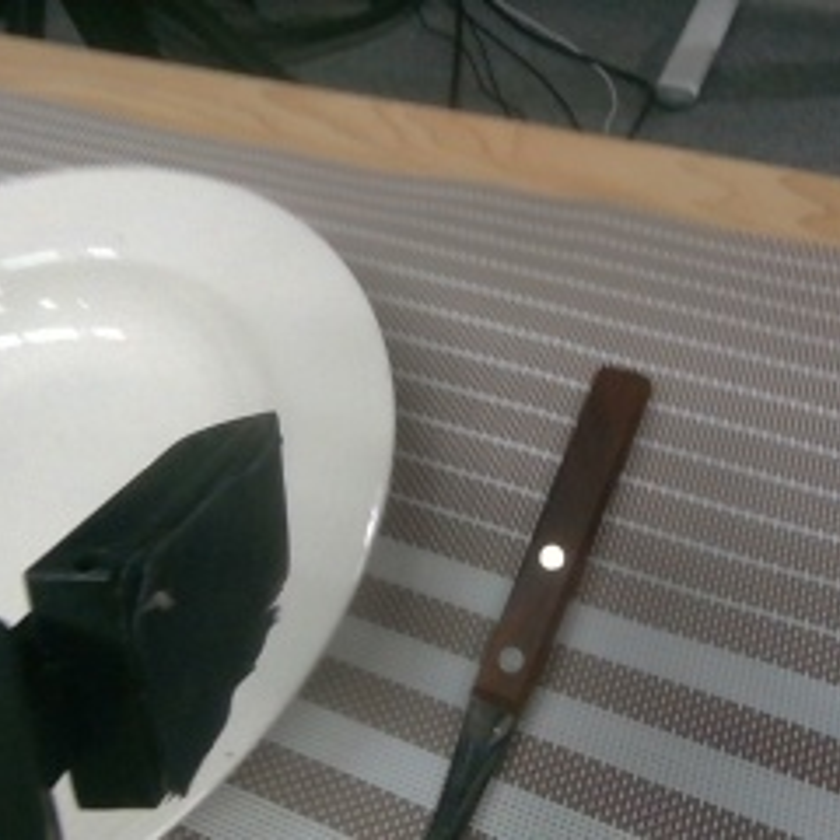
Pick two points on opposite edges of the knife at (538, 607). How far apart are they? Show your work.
Actual span ≈ 1.4 cm
Edges: (510, 597), (562, 617)
Apparent span = √((562 - 510)² + (617 - 597)²) = 56 px
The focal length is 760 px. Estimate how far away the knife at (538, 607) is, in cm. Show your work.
Depth = focal length × actual span / apparent span = 760 × 1.4 / 56 = 19.0 cm
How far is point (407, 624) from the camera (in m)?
0.192
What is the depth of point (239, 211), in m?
0.227
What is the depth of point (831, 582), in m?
0.190
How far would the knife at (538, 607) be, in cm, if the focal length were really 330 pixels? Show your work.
Depth = focal length × actual span / apparent span = 330 × 1.4 / 56 = 8.2 cm
